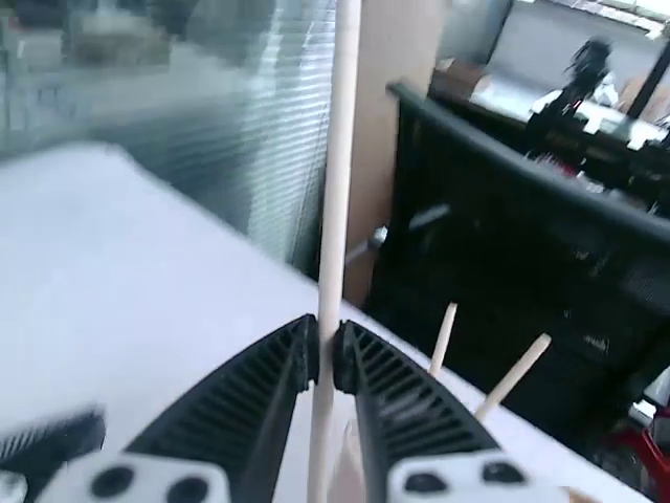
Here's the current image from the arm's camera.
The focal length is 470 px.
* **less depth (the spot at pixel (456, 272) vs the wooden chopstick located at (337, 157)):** wooden chopstick located at (337, 157)
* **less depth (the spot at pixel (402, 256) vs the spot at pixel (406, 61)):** spot at pixel (402, 256)
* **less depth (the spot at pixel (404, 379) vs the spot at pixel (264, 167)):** spot at pixel (404, 379)
